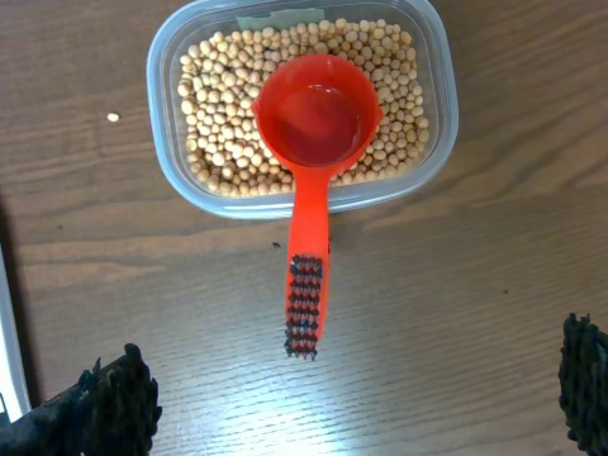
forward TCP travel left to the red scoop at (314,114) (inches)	6.2
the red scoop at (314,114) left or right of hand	left
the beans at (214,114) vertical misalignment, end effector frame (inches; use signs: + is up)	1.3
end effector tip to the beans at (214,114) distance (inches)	7.2
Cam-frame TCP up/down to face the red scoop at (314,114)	up
